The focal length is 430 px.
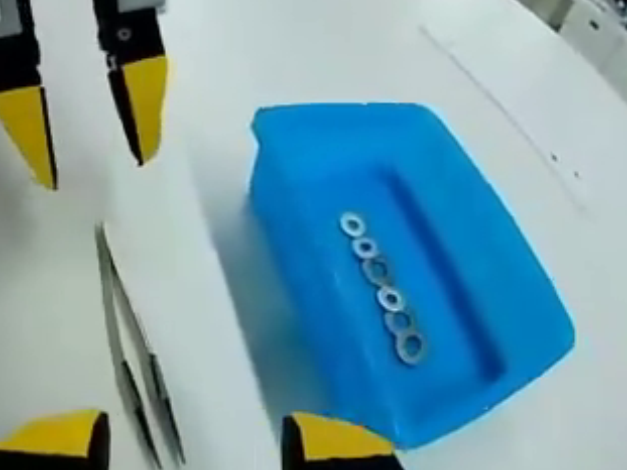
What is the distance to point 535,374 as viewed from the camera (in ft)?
0.529

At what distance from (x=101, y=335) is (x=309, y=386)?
0.095 meters

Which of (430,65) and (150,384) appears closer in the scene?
(150,384)

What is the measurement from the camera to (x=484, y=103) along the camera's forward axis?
411 mm

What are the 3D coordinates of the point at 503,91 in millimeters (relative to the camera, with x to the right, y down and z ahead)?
(232, -161, 451)

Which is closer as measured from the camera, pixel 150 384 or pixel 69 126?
pixel 150 384

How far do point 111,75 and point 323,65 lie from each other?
237 mm

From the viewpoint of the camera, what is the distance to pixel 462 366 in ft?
0.699

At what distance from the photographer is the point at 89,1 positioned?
0.339 metres

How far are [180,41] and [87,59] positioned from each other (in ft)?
0.269

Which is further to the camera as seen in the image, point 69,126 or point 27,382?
point 69,126

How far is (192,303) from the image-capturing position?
7.47 inches

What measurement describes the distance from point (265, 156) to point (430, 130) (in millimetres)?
112

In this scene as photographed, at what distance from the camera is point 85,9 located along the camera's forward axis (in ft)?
1.071

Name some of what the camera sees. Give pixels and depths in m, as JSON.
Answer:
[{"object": "container", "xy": [404, 257], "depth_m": 0.244}]

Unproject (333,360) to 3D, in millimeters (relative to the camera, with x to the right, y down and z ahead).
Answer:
(10, 51, 172)

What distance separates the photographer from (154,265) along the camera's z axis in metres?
0.195

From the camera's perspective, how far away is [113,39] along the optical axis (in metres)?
0.144
